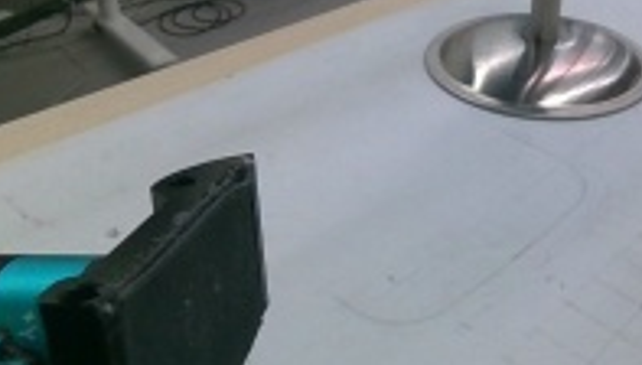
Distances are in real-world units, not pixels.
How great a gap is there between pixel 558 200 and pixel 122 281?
11.27 inches

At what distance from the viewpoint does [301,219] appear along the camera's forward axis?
1.090 ft

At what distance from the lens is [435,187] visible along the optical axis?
1.131 ft

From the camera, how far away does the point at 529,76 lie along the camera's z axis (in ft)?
1.363

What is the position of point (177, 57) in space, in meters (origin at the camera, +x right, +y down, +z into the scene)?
(-0.361, -0.329, 1.944)

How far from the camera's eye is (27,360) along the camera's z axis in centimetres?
7.9

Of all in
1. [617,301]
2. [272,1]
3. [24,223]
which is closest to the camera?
[617,301]

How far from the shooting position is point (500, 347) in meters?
0.260

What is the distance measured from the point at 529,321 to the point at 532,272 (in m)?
0.028

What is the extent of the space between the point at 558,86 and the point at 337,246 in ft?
0.594

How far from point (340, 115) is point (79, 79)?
1589mm

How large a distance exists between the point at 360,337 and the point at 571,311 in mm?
84

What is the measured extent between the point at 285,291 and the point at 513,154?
144 mm

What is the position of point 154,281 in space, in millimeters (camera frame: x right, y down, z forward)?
(-16, 10, 76)

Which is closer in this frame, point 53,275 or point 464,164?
point 53,275

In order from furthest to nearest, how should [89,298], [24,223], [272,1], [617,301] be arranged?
[272,1] > [24,223] > [617,301] > [89,298]

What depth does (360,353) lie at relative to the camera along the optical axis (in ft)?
0.874

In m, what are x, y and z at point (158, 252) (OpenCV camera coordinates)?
(-0.016, 0.007, 0.078)

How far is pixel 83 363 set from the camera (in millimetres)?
71

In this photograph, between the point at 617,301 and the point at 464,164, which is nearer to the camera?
the point at 617,301

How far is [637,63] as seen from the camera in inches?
16.77

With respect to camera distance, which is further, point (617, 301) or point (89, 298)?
point (617, 301)

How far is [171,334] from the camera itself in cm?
7.9
